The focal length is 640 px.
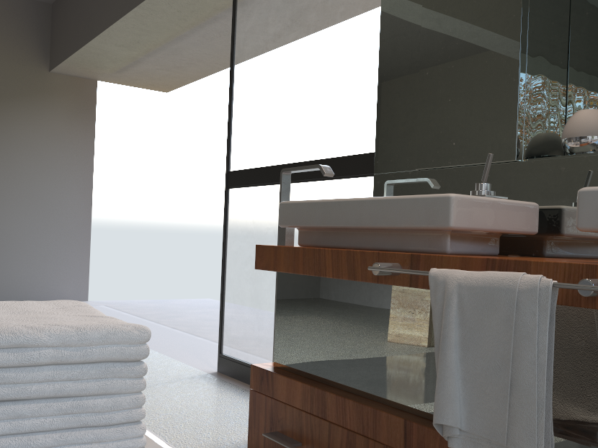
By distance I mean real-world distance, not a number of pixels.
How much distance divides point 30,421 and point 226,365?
111 inches

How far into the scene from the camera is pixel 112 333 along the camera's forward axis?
0.63m

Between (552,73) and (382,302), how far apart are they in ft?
2.93

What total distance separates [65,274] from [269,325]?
11.8 feet

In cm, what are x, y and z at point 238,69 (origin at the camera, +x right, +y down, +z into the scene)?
(-57, -147, 610)

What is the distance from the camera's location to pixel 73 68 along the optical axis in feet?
20.4

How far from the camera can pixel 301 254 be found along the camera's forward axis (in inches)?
75.5

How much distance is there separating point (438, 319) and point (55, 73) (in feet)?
19.8

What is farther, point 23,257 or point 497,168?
point 23,257

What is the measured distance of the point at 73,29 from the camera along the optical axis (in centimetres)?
576

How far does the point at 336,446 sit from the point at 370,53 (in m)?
3.75

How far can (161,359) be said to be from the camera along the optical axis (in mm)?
3703

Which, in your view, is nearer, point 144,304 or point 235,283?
point 235,283

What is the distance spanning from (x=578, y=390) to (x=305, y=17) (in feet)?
27.8

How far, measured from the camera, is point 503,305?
1.22 metres

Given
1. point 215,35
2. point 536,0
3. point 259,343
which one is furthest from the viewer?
point 259,343

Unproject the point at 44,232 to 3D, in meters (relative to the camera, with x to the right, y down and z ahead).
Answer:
(-2.56, 0.08, 6.37)

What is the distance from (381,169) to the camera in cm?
234

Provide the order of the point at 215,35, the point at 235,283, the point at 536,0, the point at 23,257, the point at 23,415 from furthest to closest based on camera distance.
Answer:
1. the point at 23,257
2. the point at 235,283
3. the point at 215,35
4. the point at 536,0
5. the point at 23,415

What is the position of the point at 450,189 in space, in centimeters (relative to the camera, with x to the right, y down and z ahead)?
(49, -11, 207)

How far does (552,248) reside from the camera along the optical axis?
176 centimetres

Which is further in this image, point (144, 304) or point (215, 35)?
point (144, 304)

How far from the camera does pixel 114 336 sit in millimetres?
632
